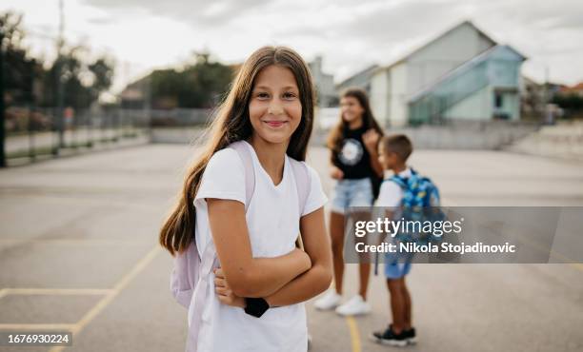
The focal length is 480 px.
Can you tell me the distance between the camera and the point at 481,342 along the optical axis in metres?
3.77

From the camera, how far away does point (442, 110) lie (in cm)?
3172

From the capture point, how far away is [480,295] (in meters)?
4.86

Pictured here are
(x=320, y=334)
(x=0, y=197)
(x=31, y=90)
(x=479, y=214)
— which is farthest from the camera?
(x=31, y=90)

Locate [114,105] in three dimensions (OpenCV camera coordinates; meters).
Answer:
(-9.68, -3.89, 26.34)

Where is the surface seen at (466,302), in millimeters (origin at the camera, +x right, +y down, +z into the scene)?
(1695, 1224, 4664)

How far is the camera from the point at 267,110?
159cm

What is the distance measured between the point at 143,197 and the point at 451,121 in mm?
25533

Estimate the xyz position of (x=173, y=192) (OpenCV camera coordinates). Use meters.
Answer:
(-2.78, 0.39, 11.38)

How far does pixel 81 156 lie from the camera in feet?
68.7

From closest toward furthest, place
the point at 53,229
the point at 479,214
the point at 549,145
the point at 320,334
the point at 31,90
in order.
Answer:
1. the point at 479,214
2. the point at 320,334
3. the point at 53,229
4. the point at 31,90
5. the point at 549,145

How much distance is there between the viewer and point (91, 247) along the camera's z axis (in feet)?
21.3

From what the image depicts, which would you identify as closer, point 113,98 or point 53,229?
point 53,229

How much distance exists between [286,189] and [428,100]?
3154 cm

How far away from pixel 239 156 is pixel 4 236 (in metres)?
6.91

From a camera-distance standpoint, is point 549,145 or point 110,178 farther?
point 549,145

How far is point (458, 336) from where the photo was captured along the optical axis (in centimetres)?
387

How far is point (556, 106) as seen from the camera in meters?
33.5

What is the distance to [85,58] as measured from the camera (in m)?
22.3

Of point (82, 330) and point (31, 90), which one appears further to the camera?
point (31, 90)

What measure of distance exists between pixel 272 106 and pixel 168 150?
81.2 feet

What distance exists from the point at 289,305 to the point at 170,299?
10.9 ft

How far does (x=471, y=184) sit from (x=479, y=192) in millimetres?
1576
